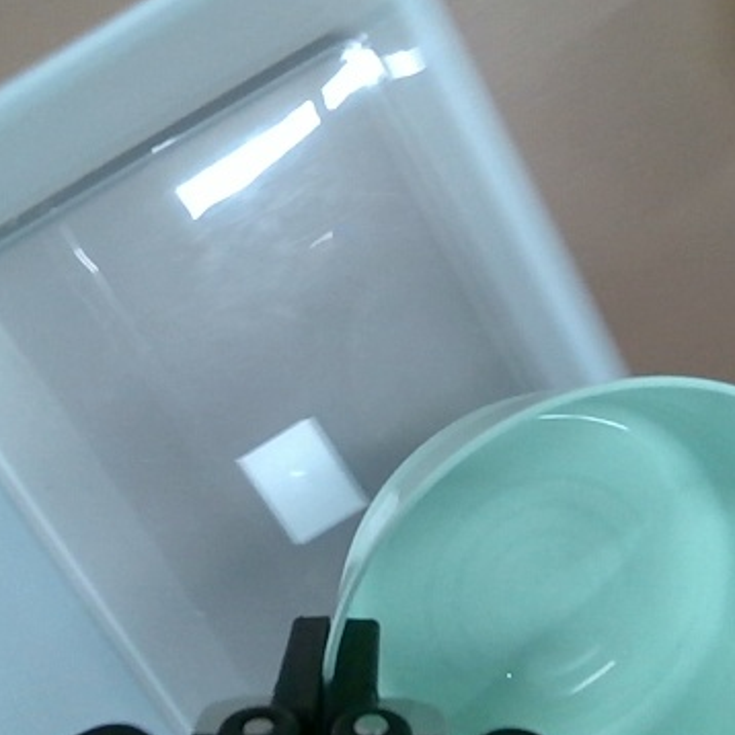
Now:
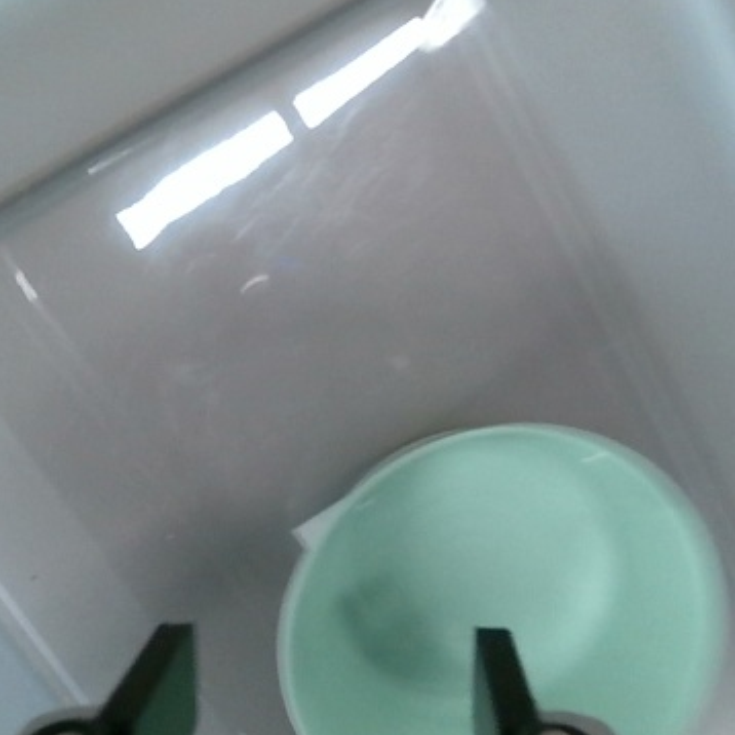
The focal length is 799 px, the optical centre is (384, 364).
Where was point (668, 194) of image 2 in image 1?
[531, 209]
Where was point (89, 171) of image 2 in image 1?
[91, 193]
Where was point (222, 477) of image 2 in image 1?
[189, 420]
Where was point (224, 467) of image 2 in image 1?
[191, 412]
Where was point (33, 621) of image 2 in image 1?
[52, 522]
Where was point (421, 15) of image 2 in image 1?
[335, 75]
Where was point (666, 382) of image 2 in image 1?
[532, 357]
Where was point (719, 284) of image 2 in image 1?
[575, 280]
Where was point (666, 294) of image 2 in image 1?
[531, 288]
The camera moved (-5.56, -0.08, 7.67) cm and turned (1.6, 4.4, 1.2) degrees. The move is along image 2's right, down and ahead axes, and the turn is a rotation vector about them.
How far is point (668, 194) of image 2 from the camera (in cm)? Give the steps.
Match in image 1: (531, 209)
Lens distortion: small
Without the rotation = (531, 209) rotated by (-1.6, -4.4, -1.2) degrees = (465, 231)
Disparity in x = 465 - 668 = -203 px
Pixels from centre = 465 - 384 = 81 px
Depth = (focal length * move right - pixels from centre * move ahead) / disparity = (799 * (-5.56) - 81 * 7.67) / (-203) = (-4442.44 - 621.27) / (-203) = -5063.71 / (-203) = 24.9 cm
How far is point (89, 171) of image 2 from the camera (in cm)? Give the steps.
Match in image 1: (91, 193)
Lens distortion: small
Without the rotation = (91, 193) rotated by (-1.6, -4.4, -1.2) degrees = (18, 218)
Disparity in x = 18 - 89 = -71 px
Pixels from centre = 18 - 384 = -366 px
Depth = (focal length * move right - pixels from centre * move ahead) / disparity = (799 * (-5.56) - (-366) * 7.67) / (-71) = (-4442.44 - (-2807.22)) / (-71) = -1635.22 / (-71) = 23.0 cm
